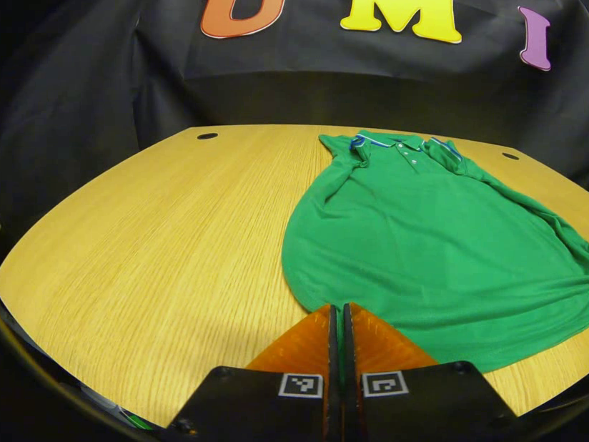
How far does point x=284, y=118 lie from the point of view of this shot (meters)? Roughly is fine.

0.57m

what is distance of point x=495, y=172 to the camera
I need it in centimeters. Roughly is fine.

31cm

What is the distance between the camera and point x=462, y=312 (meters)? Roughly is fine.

0.12m

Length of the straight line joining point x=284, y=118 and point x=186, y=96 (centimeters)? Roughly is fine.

32cm

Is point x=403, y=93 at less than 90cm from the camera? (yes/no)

yes

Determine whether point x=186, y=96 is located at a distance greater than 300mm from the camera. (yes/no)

yes

